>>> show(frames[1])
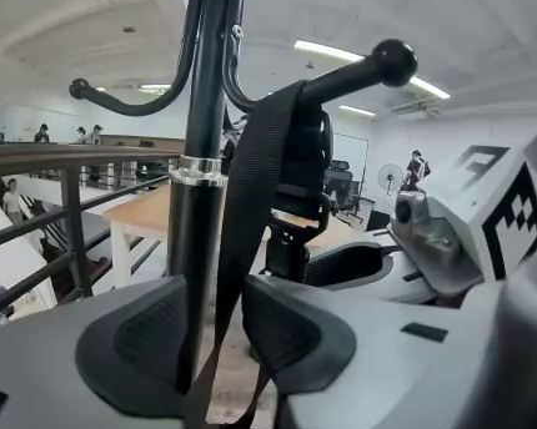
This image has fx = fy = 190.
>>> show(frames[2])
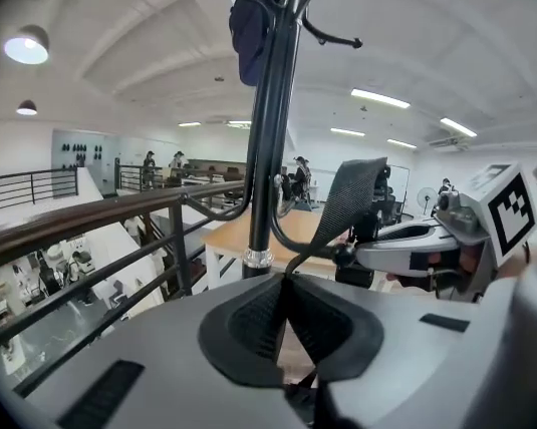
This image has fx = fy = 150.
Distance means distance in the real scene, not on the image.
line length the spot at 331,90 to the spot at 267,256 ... 4.43 m
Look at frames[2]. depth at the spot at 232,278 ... 1.39 m
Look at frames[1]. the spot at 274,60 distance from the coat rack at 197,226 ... 4.93 m
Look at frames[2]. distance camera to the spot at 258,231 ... 0.20 m
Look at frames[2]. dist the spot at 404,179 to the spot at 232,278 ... 4.29 m
